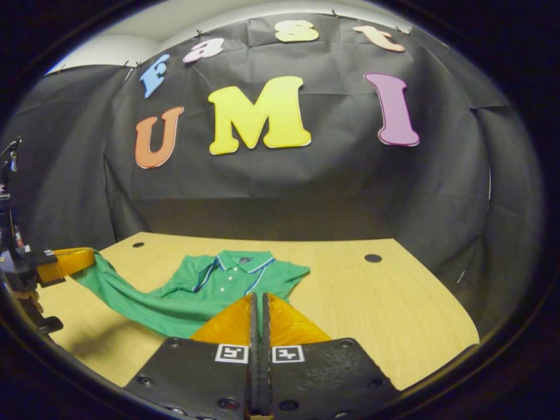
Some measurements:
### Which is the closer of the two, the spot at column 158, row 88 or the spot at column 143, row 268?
the spot at column 143, row 268

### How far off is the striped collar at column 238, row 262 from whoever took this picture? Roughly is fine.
48 centimeters

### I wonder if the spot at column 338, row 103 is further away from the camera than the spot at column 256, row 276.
yes

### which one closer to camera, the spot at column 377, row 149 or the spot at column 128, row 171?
the spot at column 377, row 149

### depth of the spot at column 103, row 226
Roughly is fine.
63 centimeters

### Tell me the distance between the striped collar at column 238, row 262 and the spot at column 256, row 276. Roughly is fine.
9 centimeters

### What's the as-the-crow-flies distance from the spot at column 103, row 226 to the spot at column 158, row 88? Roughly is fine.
86 centimeters

